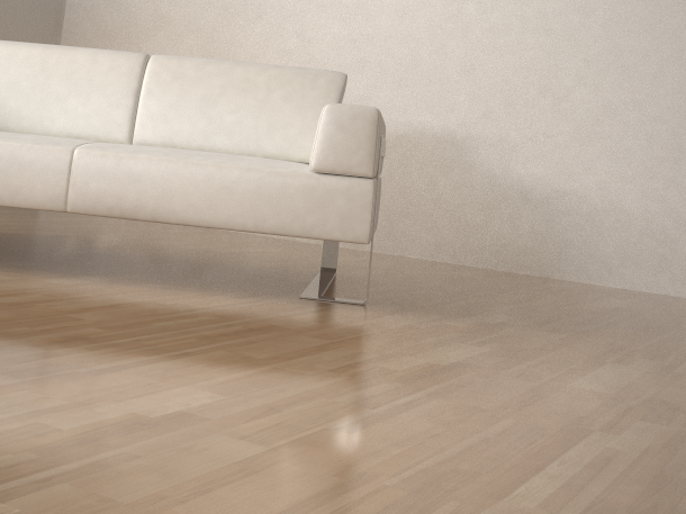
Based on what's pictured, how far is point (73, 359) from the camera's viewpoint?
1900 mm

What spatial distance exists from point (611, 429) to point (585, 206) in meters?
2.62

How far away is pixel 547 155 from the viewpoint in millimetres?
4370

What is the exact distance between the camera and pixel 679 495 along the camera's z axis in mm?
1463

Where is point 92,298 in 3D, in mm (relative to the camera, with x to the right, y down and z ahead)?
(-647, 103, 2608)

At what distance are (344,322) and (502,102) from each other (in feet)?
6.98

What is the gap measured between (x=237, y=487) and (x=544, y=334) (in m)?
1.64

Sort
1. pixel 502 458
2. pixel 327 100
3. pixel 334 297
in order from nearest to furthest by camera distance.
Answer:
pixel 502 458
pixel 334 297
pixel 327 100

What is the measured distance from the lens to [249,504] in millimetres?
1245

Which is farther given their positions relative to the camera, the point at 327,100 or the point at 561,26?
the point at 561,26

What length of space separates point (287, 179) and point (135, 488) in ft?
5.41

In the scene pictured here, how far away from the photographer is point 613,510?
137cm

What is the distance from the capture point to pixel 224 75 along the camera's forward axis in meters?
3.47

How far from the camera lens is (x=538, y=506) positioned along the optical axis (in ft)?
4.43

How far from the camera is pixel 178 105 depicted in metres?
3.45

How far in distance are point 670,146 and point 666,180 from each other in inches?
5.6

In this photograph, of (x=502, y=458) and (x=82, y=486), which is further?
(x=502, y=458)

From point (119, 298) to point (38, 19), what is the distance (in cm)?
345

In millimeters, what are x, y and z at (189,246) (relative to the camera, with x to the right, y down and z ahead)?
(-641, -45, 4178)

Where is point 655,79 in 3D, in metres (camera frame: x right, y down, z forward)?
(1.32, -0.75, 4.13)

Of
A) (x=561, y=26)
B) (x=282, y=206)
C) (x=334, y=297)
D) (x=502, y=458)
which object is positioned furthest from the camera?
(x=561, y=26)

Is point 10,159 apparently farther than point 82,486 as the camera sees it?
Yes

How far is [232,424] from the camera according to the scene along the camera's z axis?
1577 millimetres
